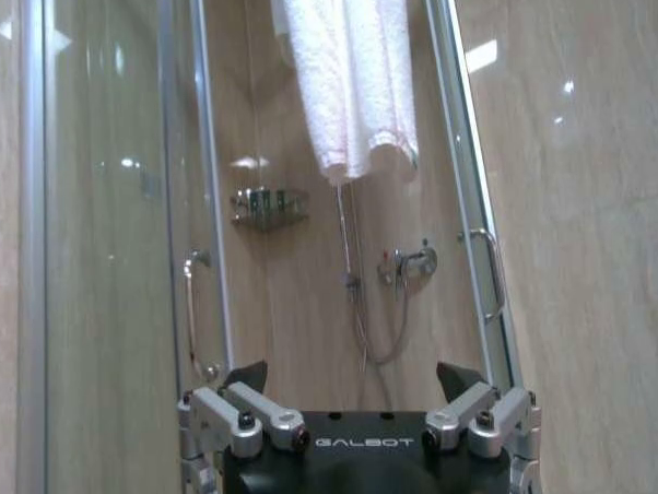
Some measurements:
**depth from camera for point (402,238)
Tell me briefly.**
Maybe 48.7 inches.

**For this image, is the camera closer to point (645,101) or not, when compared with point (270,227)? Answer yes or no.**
Yes

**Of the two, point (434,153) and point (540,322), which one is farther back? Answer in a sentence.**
The more distant is point (434,153).

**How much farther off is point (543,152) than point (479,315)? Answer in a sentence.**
My estimate is 13.6 inches.

